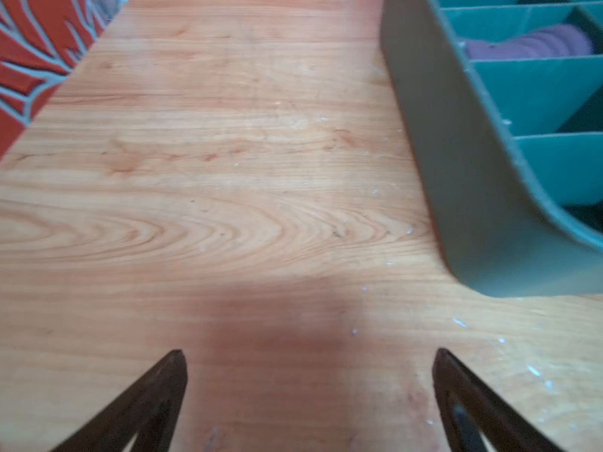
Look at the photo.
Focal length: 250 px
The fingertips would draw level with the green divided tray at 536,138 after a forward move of 6 centimetres.
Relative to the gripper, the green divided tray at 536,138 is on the right.
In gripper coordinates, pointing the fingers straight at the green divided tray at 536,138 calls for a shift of 11 centimetres right and 7 centimetres up.
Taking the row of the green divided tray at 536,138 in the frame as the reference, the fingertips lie below it.
